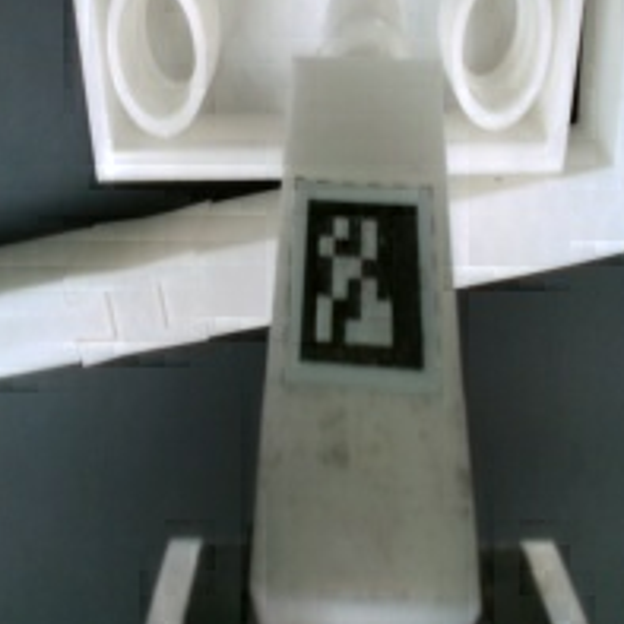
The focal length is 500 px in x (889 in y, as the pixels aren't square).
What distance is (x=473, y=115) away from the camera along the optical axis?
0.172 metres

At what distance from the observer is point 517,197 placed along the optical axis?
0.179 m

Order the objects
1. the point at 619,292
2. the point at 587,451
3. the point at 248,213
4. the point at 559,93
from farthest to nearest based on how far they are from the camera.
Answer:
the point at 587,451 > the point at 619,292 > the point at 248,213 > the point at 559,93

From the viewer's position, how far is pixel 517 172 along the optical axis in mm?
180

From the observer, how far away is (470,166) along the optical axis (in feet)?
0.593

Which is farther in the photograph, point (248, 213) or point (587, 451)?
point (587, 451)

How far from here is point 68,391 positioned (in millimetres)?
238

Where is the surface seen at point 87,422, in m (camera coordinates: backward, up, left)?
(-0.242, -0.030, 0.107)

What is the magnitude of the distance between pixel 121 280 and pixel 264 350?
0.066m

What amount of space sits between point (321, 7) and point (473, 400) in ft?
0.406

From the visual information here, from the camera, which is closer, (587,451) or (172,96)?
(172,96)

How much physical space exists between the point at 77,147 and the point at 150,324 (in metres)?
0.054

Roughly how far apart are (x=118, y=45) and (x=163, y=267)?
0.046 meters

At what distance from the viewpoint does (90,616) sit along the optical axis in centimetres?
27.7

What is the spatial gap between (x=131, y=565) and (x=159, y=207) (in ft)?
0.391

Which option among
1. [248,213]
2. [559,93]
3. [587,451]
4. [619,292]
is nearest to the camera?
[559,93]

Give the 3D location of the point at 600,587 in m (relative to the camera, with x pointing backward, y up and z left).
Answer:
(-0.267, -0.083, -0.155)

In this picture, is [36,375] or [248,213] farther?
[36,375]

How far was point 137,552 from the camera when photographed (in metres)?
0.265

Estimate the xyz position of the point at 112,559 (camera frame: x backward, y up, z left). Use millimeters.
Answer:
(-266, -73, 105)

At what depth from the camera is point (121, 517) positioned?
0.848 ft

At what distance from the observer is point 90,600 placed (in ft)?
0.899

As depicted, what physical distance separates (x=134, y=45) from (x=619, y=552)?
0.879 ft
